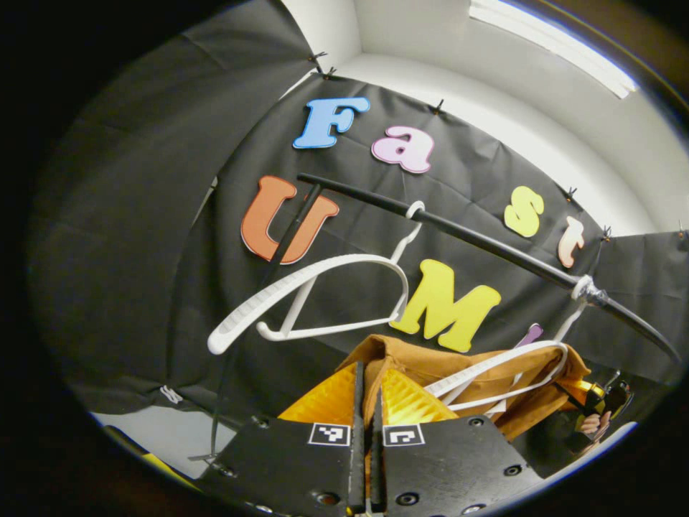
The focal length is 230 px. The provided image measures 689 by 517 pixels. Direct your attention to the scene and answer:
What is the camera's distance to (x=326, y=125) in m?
0.72

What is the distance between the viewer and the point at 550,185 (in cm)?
63.9

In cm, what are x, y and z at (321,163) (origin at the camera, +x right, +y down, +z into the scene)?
(-8.4, -36.8, 72.4)

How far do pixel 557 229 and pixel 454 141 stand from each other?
58.2 cm

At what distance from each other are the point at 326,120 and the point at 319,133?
0.08 m

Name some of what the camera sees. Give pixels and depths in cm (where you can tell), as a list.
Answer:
- brown garment (444, 362)
- black rail (479, 240): 20.8 cm
- empty white hanger (314, 294)

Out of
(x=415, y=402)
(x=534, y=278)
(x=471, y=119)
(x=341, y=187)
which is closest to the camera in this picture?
(x=415, y=402)

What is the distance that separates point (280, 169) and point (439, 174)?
553 millimetres

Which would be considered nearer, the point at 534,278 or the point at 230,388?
the point at 534,278

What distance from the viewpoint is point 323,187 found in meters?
0.34

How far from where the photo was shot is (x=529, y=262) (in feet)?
0.58

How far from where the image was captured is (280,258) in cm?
34.8

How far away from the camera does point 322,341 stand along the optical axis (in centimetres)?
68.8

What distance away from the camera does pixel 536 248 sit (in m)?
0.63

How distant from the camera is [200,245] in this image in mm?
732

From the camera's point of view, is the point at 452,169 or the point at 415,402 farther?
the point at 452,169

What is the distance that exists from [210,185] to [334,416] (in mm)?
842

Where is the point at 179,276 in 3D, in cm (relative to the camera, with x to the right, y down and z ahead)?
(-65.4, 7.1, 73.4)
